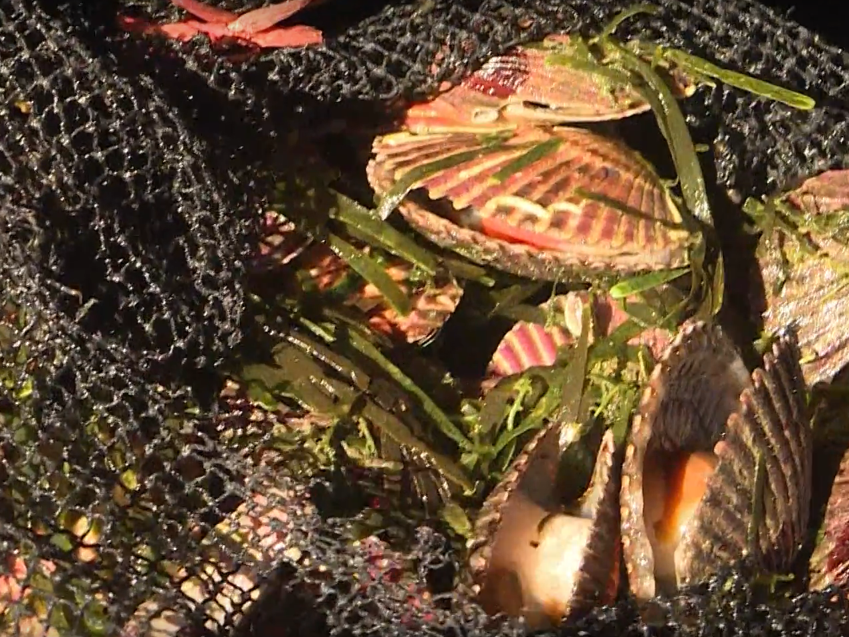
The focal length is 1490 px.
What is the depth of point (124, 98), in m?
0.257
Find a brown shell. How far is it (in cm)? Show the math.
Position in the image: (538, 201)
Endpoints: (368, 170), (686, 232)
Apparent span = sqrt((686 - 368)^2 + (232 - 170)^2) = 324 px
Physical span ≈ 6.2 cm
Depth = focal length * physical span / apparent span = 1490 * 6.2 / 324 = 28.5 cm
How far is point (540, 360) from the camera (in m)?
0.298
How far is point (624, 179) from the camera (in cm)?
28.7
